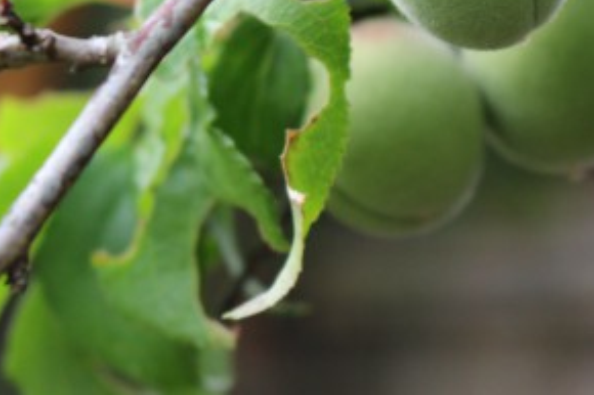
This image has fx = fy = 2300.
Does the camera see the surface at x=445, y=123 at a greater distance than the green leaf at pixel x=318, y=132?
yes
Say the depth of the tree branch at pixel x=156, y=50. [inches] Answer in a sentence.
The tree branch at pixel x=156, y=50 sits 13.1 inches from the camera.
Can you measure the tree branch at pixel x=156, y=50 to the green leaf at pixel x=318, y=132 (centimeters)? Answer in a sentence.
The Euclidean distance from the tree branch at pixel x=156, y=50 to the green leaf at pixel x=318, y=132 measures 2.9 centimeters.
